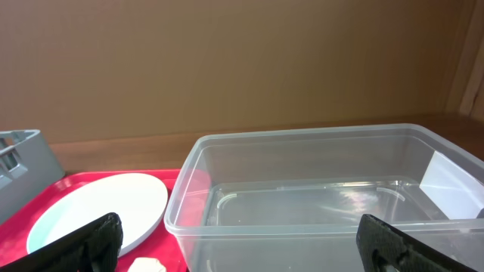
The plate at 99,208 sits 38.5 cm from the camera.
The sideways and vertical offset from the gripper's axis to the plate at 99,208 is 22.3 cm left and 19.4 cm down.
